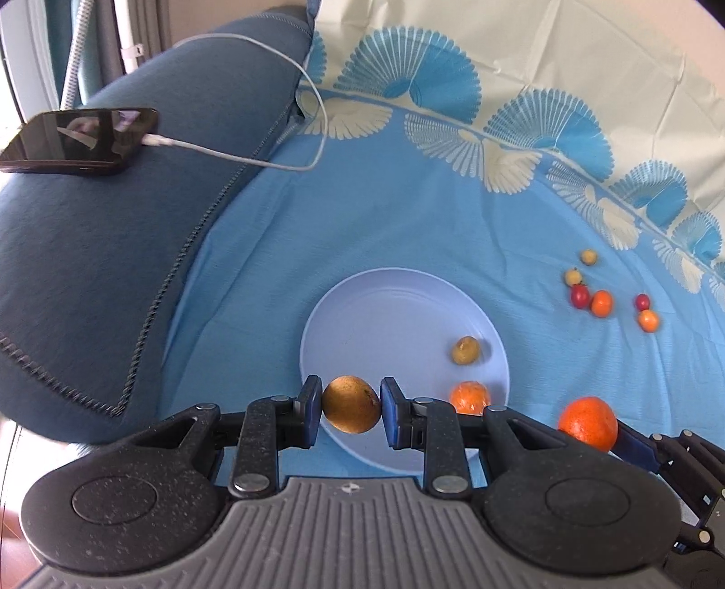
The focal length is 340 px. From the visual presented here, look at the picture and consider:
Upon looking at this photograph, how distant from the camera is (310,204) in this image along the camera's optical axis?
0.397 meters

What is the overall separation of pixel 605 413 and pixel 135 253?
0.325 metres

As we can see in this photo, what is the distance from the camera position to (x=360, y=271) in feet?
1.165

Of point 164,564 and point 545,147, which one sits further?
point 545,147

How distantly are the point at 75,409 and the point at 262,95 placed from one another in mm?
399

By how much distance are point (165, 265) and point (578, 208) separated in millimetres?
631

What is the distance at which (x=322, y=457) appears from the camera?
250 mm

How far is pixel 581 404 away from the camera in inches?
5.86

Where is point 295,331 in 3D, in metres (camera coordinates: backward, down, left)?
(-0.305, 0.034, 0.062)

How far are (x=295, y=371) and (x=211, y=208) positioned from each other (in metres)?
0.192

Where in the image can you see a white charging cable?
(254, 161)

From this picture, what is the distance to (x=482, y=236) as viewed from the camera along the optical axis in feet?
1.390

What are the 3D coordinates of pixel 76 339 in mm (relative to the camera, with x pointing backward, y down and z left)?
(-158, 28, 184)

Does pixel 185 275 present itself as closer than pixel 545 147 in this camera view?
Yes

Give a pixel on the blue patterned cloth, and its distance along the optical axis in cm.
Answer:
(385, 218), 40.5 cm

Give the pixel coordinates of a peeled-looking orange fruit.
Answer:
[470, 397]

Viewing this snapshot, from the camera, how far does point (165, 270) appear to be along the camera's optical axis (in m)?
0.262

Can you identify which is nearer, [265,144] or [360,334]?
[360,334]

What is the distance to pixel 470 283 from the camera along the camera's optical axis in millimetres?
379

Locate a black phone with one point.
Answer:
(81, 138)

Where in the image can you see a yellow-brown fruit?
[351,404]

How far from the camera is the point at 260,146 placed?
0.398 m

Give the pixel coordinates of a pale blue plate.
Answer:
[363, 299]
